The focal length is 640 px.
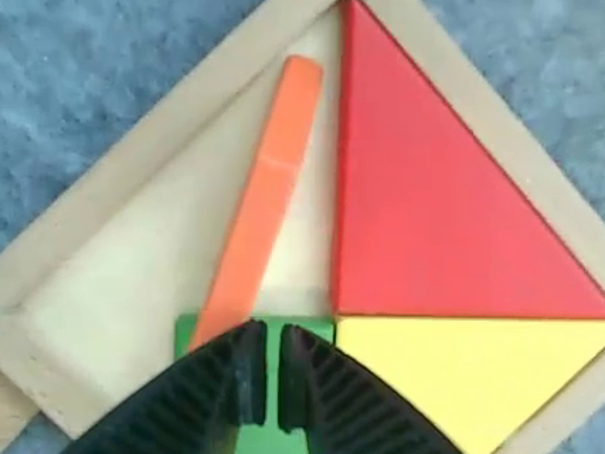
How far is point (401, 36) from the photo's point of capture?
13.9 centimetres

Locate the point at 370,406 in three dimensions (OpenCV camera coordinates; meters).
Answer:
(0.011, 0.028, 0.100)

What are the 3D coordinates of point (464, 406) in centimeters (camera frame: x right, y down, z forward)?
(3.8, 4.2, 15.2)

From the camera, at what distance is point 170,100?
0.453ft

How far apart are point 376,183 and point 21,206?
0.084 meters

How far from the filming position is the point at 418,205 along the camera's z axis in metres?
0.145

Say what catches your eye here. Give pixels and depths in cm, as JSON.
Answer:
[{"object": "tray", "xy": [143, 151], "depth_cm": 13.9}]

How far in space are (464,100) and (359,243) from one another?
0.130 ft

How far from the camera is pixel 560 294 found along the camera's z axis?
150 millimetres

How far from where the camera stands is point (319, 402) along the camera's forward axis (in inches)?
4.01

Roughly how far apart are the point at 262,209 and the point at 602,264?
8.1cm

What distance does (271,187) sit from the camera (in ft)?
0.465

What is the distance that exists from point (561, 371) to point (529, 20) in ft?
0.272

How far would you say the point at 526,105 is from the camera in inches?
5.99

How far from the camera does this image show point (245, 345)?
116 mm
